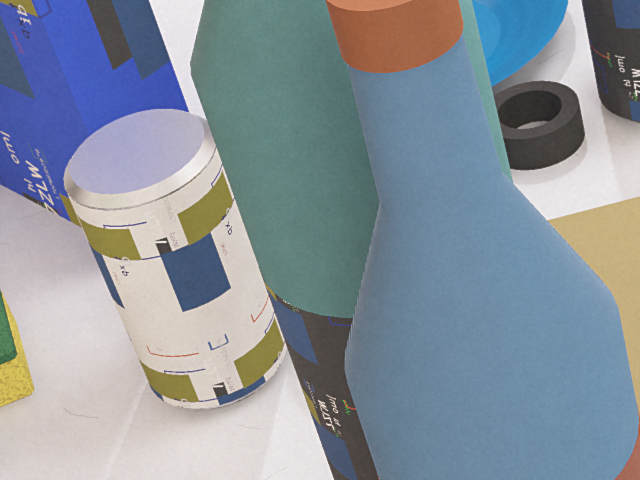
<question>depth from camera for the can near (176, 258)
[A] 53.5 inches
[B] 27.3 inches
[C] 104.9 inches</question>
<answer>[B] 27.3 inches</answer>
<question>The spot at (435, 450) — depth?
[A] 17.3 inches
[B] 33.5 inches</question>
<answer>[A] 17.3 inches</answer>
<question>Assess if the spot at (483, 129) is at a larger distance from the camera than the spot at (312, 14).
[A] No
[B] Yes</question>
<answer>[A] No</answer>
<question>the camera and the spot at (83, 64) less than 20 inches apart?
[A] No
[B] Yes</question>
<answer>[A] No</answer>
